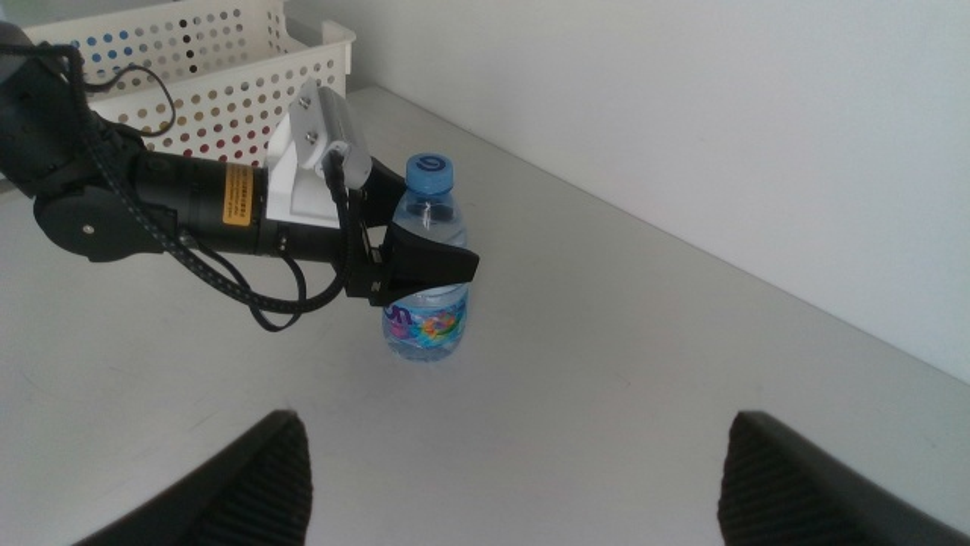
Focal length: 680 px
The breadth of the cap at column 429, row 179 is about three centimetres.
